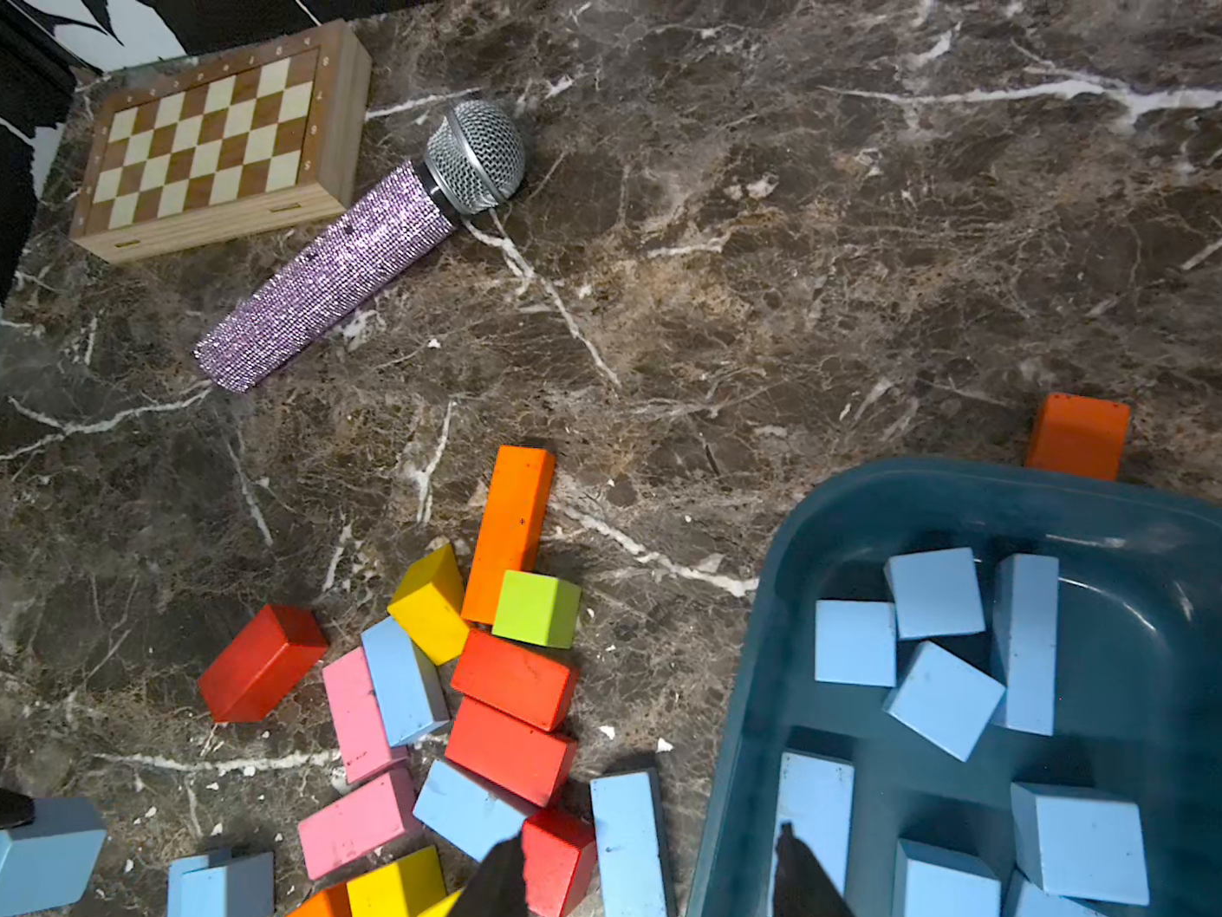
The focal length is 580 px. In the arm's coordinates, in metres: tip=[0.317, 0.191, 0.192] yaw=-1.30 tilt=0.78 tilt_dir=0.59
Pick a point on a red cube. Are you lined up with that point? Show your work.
Red cube: at (281, 644)
Spot straight below the gripper: (747, 781)
Gap right in the image: about -0.248 m
Gap up in the image: about 0.053 m
Image right, in the arm's axes = (cos(yaw), sin(yaw)) = (cos(-1.30), sin(-1.30)) = (0.267, -0.964)
Image up, in the arm's axes = (-sin(yaw), cos(yaw)) = (0.964, 0.267)
Move = gap right * image right + gap up * image up = -0.248 * (0.267, -0.964) + 0.053 * (0.964, 0.267) = (-0.015, 0.253) m
Goal = tip + move = (0.317, 0.191) + (-0.015, 0.253) = (0.302, 0.444) m
Length of the move = sqrt((-0.015)^2 + 0.253^2) = 0.253 m
Lined up (within 0.02 m)? 0.253 >= 0.02, so no
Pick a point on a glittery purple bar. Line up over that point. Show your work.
Glittery purple bar: at (397, 225)
Spot straight below the gripper: (747, 781)
Gap right in the image: about -0.192 m
Gap up in the image: about 0.279 m
Image right, in the arm's axes = (cos(yaw), sin(yaw)) = (cos(-1.30), sin(-1.30)) = (0.267, -0.964)
Image up, in the arm's axes = (-sin(yaw), cos(yaw)) = (0.964, 0.267)
Move = gap right * image right + gap up * image up = -0.192 * (0.267, -0.964) + 0.279 * (0.964, 0.267) = (0.218, 0.260) m
Goal = tip + move = (0.317, 0.191) + (0.218, 0.260) = (0.535, 0.451) m
Length of the move = sqrt(0.218^2 + 0.260^2) = 0.339 m
Lined up before moving (within 0.02 m)? 0.339 >= 0.02, so no
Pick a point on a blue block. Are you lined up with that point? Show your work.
Blue block: at (33, 864)
Spot straight below the gripper: (747, 781)
Gap right in the image: about -0.261 m
Gap up in the image: about -0.030 m
Image right, in the arm's axes = (cos(yaw), sin(yaw)) = (cos(-1.30), sin(-1.30)) = (0.267, -0.964)
Image up, in the arm's axes = (-sin(yaw), cos(yaw)) = (0.964, 0.267)
Move = gap right * image right + gap up * image up = -0.261 * (0.267, -0.964) + (-0.030) * (0.964, 0.267) = (-0.099, 0.244) m
Goal = tip + move = (0.317, 0.191) + (-0.099, 0.244) = (0.218, 0.435) m
Length of the move = sqrt((-0.099)^2 + 0.244^2) = 0.263 m
Lined up (within 0.02 m)? 0.263 >= 0.02, so no
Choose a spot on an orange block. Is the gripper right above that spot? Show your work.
Orange block: at (512, 522)
Spot straight below the gripper: (747, 781)
Gap right in the image: about -0.121 m
Gap up in the image: about 0.110 m
Image right, in the arm's axes = (cos(yaw), sin(yaw)) = (cos(-1.30), sin(-1.30)) = (0.267, -0.964)
Image up, in the arm's axes = (-sin(yaw), cos(yaw)) = (0.964, 0.267)
Move = gap right * image right + gap up * image up = -0.121 * (0.267, -0.964) + 0.110 * (0.964, 0.267) = (0.074, 0.146) m
Goal = tip + move = (0.317, 0.191) + (0.074, 0.146) = (0.391, 0.337) m
Length of the move = sqrt(0.074^2 + 0.146^2) = 0.164 m
Lined up (within 0.02 m)? 0.164 >= 0.02, so no
